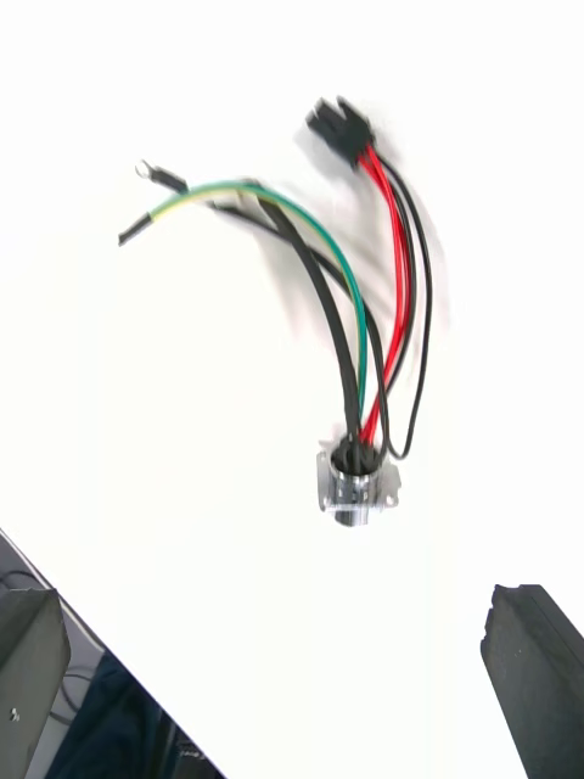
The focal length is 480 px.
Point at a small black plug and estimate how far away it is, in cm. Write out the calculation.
Position in the image: (349, 134)
Endpoints: (316, 105), (365, 149)
Size in pixels = sqrt((365 - 316)^2 + (149 - 105)^2) = 66 px
Actual size: about 2.5 cm
Depth = focal length * actual size / size in pixels = 480 * 2.5 / 66 = 18.2 cm
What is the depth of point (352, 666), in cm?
23.6
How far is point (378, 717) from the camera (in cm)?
23.9
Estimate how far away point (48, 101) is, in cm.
20.6
